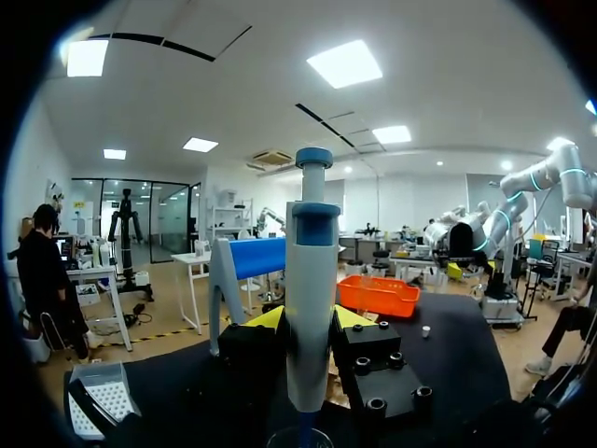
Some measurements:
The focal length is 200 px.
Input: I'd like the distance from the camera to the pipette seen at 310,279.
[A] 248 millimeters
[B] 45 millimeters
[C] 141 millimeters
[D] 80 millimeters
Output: [D]
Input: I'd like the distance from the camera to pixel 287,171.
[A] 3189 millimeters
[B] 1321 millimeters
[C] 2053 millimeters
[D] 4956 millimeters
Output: [D]
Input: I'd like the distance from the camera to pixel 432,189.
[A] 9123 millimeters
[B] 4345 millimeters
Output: [B]
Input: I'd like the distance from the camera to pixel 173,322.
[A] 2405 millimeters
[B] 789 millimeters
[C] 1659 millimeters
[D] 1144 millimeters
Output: [C]
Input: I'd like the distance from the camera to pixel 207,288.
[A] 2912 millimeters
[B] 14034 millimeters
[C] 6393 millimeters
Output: [A]
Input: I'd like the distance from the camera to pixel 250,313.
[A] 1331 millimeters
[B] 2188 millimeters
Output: [B]
